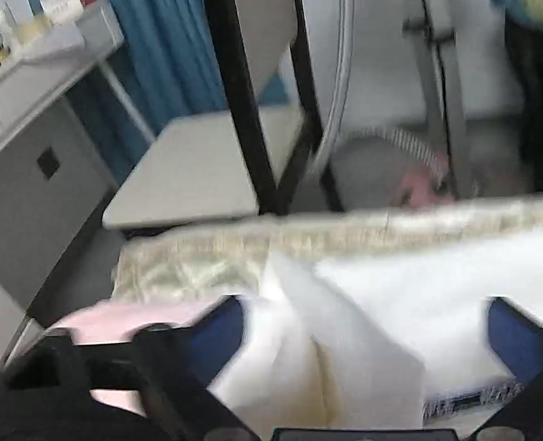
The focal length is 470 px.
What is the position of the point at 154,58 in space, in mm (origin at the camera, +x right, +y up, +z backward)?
(-442, 568, -1580)

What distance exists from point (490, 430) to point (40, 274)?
1.838m

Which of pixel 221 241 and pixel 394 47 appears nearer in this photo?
pixel 221 241

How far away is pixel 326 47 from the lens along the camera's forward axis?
143.0cm

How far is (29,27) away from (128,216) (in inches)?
33.98

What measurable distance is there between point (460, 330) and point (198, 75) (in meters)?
1.535

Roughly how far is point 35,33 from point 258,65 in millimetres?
1028

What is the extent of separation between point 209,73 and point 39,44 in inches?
24.70

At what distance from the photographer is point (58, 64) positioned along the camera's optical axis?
49.49 inches

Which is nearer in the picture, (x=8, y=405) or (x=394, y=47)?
(x=8, y=405)

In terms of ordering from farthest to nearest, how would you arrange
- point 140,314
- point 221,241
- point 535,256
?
point 221,241 > point 140,314 > point 535,256

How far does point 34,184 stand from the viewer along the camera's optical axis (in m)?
1.635

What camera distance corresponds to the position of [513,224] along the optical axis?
0.307 metres

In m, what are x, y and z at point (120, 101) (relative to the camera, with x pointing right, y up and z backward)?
(-0.608, 0.449, -1.728)

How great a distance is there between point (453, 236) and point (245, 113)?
0.507 metres

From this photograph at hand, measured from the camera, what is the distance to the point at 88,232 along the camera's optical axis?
1.870m

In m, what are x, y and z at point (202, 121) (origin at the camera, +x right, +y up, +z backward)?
(-0.189, 0.258, -1.219)

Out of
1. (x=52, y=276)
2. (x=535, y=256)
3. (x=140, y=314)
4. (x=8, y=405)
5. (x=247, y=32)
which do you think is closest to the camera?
(x=8, y=405)

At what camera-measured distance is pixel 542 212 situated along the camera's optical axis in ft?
1.007

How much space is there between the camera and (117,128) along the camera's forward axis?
183.9 cm

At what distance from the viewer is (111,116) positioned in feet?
5.924

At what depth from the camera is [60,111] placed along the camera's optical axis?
1743 millimetres

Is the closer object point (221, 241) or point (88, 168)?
point (221, 241)
